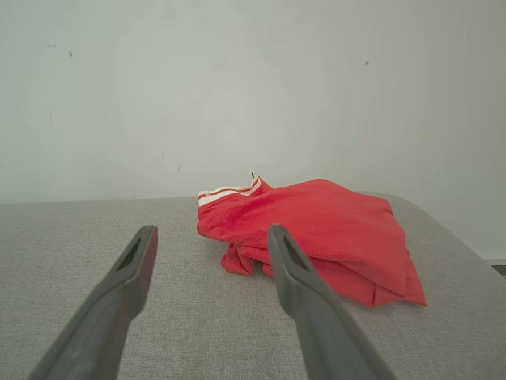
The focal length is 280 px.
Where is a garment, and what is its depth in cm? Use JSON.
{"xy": [348, 234], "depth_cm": 25.5}
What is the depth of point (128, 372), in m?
0.213
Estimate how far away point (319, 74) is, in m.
0.512
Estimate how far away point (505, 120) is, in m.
0.530
